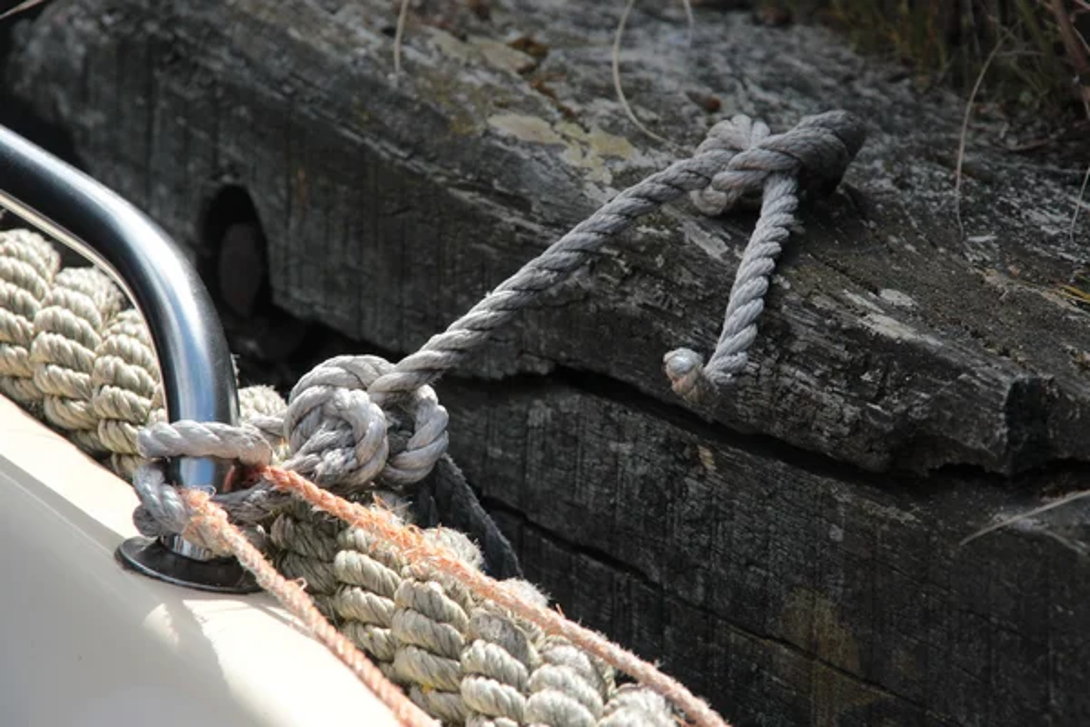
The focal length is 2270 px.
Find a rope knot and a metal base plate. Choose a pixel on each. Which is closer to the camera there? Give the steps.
Rope knot: pixel (778, 157), depth: about 120.3 cm
Metal base plate: pixel (184, 567), depth: about 105.4 cm
Compare the depths: 105.4 < 120.3
Closer to the camera: metal base plate
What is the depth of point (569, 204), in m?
1.278
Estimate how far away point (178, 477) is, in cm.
105.5
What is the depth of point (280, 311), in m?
1.489
